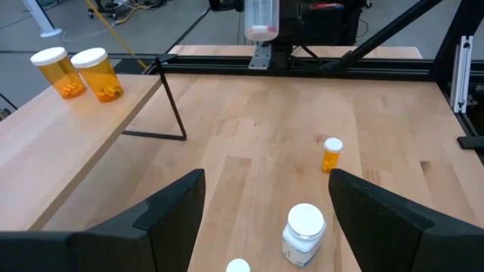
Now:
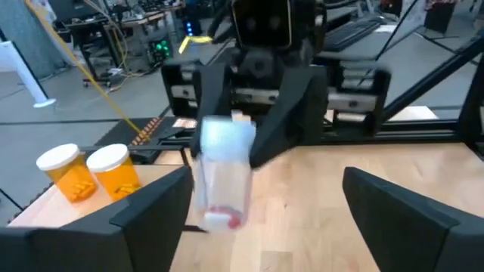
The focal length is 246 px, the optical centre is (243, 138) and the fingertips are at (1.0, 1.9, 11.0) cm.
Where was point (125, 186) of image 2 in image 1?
[107, 87]
